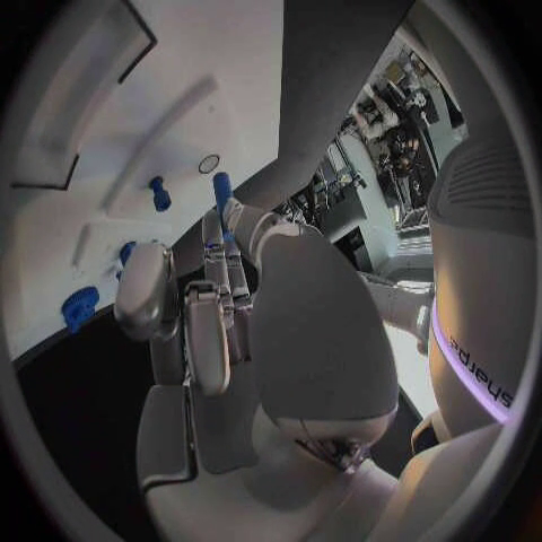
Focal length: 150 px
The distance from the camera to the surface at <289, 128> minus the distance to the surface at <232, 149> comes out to 0.030 metres.
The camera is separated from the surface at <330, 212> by 1.410 metres.
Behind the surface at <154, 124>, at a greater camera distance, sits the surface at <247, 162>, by 0.118 metres.
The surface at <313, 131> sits 0.202 metres from the camera.
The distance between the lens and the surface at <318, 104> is 0.142 metres.
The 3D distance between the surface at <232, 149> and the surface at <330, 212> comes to 1.487 metres.
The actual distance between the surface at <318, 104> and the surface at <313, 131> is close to 0.062 metres.
